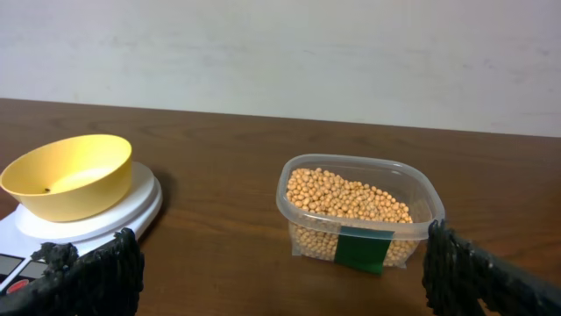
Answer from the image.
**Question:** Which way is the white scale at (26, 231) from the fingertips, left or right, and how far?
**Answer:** Left 9.9 in

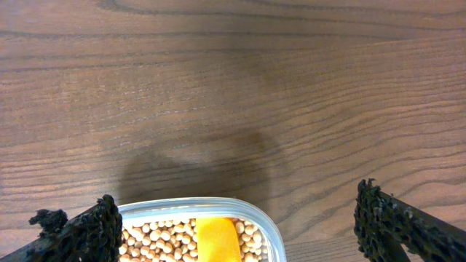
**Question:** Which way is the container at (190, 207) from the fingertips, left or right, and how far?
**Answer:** Left 1.1 in

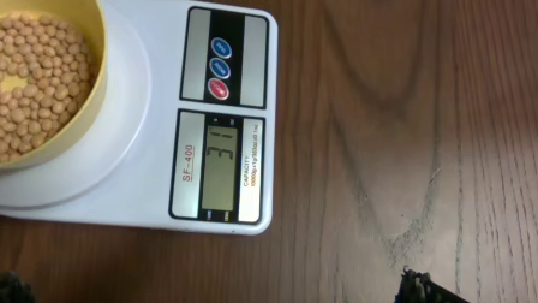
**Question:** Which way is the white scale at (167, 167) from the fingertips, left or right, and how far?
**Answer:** Left 1.1 in

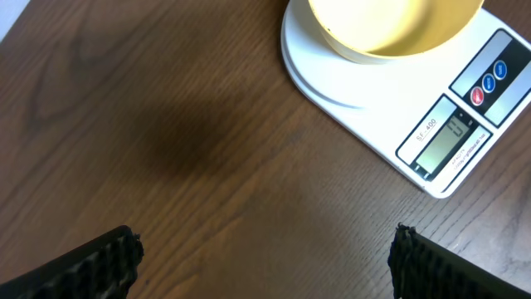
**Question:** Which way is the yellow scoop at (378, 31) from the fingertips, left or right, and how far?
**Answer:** Right 3.6 in

